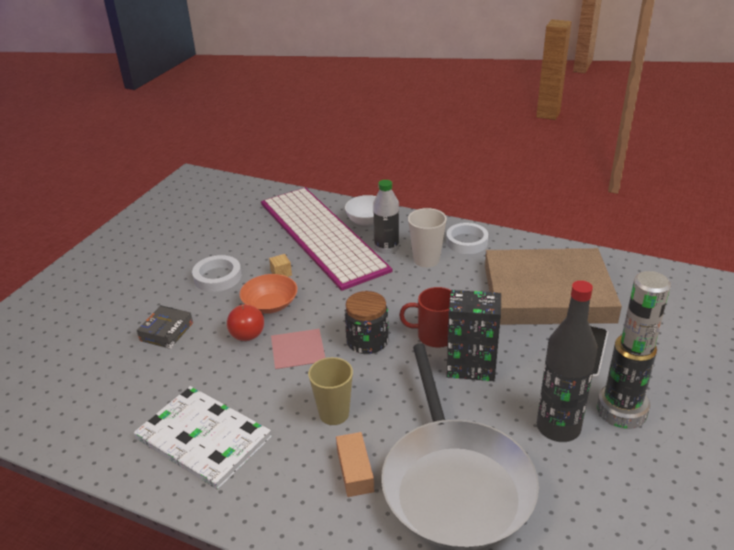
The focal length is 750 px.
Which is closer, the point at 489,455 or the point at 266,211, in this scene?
the point at 489,455

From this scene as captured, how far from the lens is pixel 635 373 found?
1.209m

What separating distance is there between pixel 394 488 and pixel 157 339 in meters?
0.590

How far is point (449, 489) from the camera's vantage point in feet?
3.880

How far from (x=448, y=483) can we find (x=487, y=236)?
69.4 cm

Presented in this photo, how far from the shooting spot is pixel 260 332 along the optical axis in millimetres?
1478

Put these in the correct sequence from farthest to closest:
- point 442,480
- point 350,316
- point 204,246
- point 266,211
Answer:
point 266,211, point 204,246, point 350,316, point 442,480

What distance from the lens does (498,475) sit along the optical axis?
120.2 cm

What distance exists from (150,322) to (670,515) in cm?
100.9

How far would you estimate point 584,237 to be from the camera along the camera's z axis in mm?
2843

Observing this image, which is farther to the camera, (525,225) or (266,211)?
(525,225)

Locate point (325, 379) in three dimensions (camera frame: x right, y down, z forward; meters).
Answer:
(-0.073, 0.183, 1.314)

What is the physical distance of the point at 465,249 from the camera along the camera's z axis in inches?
67.21

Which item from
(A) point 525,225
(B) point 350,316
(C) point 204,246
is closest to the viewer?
(B) point 350,316

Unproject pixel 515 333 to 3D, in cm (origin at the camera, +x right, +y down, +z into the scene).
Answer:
(29.5, 11.6, 148.6)

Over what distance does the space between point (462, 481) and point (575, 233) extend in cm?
186.3

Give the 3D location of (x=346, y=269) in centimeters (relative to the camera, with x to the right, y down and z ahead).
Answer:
(-4.6, -1.3, 165.4)

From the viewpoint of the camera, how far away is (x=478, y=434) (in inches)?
48.77

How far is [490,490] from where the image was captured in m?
1.178

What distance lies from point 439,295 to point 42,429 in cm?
77.1

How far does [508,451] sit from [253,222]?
92.5 centimetres

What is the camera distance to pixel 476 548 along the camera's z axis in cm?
109.3
